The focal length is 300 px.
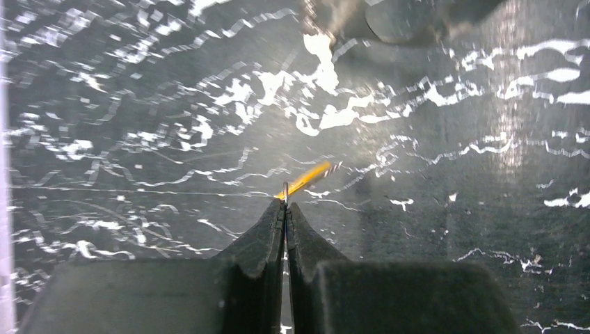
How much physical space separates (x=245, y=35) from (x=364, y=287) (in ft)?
0.941

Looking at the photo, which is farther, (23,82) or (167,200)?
(23,82)

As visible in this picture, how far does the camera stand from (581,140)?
18.4cm

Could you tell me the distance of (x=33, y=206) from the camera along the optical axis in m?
0.434

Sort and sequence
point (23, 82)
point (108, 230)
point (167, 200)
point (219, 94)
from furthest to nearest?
point (23, 82) → point (108, 230) → point (167, 200) → point (219, 94)

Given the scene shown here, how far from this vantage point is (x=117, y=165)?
35.7 centimetres

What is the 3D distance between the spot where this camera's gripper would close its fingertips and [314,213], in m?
0.111

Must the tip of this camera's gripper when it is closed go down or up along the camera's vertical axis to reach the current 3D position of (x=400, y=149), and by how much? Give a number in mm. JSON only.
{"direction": "up", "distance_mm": 33}

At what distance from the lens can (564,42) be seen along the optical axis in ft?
0.608

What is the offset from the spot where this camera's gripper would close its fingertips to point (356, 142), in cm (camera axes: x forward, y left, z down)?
(9.1, -5.6, -3.9)

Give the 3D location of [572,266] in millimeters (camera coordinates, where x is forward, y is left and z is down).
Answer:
(187, -178, 61)

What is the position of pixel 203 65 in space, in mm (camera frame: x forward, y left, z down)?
(300, 86, -104)

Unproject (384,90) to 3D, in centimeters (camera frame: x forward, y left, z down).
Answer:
(23.0, -7.3, -6.1)

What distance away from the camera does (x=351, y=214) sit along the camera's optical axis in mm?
244

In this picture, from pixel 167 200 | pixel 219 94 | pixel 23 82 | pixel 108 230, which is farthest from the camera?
pixel 23 82

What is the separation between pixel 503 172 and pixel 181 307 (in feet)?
0.756

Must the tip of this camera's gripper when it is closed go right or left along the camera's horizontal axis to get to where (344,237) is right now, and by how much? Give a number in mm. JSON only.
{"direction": "right", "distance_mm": 48}

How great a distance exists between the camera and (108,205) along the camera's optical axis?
36.5 centimetres

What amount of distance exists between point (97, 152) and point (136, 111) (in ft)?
0.278

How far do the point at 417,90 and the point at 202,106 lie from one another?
0.200m

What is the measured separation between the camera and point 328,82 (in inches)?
9.77

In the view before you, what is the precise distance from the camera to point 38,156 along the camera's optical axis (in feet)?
1.396

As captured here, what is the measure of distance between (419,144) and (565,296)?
0.430 feet

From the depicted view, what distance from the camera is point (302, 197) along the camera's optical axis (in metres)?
0.261

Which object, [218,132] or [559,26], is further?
[218,132]

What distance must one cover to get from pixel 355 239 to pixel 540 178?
13.0cm

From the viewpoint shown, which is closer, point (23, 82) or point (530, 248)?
point (530, 248)
